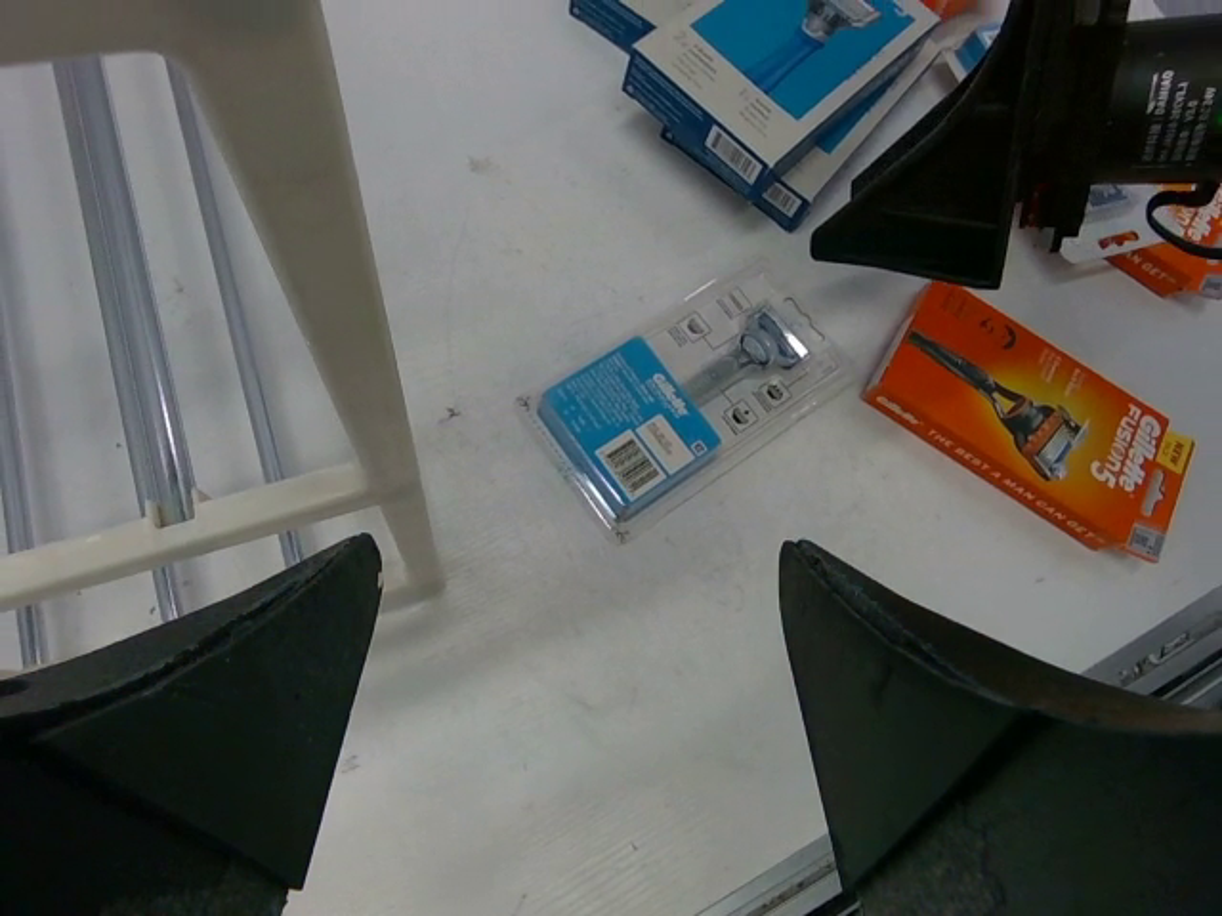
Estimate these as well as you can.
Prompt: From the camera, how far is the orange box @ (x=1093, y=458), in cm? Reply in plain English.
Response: The orange box @ (x=1093, y=458) sits 45.7 cm from the camera.

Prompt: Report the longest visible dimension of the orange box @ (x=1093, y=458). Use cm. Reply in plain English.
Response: In real life, the orange box @ (x=1093, y=458) is about 20.2 cm long.

